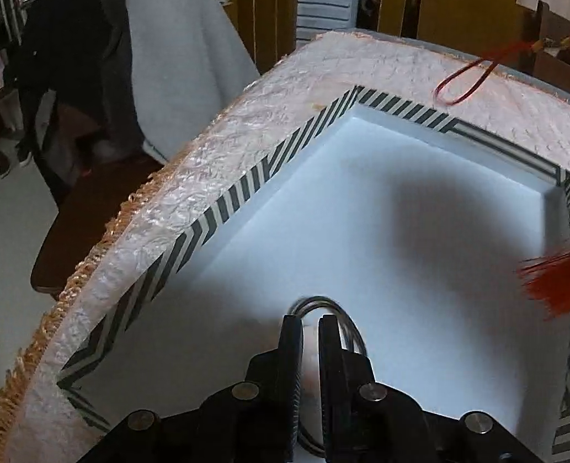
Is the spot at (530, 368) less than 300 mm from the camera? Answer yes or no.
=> yes
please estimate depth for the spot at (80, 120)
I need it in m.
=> 0.745
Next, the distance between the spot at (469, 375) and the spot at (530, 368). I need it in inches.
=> 1.7
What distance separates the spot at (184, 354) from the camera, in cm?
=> 16.7
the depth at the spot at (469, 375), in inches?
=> 6.0
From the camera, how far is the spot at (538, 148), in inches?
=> 12.3
